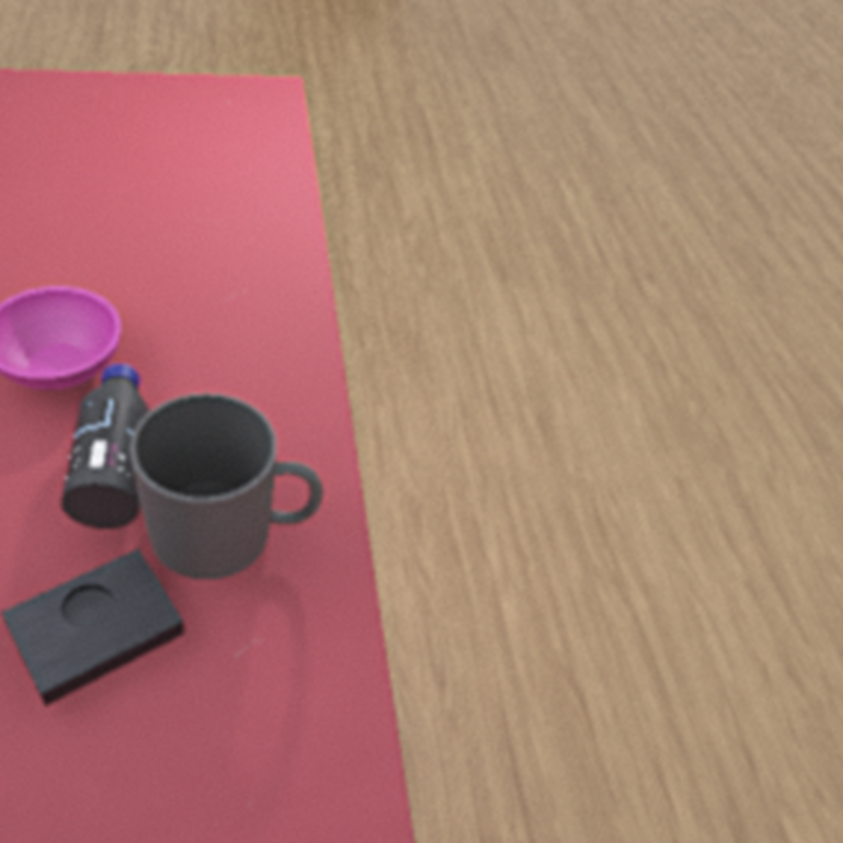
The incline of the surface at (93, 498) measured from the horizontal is 88 degrees.
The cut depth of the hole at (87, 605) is 0.007 m.
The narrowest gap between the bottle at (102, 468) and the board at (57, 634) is 0.029 m.
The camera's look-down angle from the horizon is 46 degrees.
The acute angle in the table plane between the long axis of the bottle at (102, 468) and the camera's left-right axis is 83 degrees.
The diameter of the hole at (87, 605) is 0.034 m.
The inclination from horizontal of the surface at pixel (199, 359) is 0 degrees.
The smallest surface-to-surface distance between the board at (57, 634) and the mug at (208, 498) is 0.010 m.
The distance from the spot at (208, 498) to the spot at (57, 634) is 0.134 m.
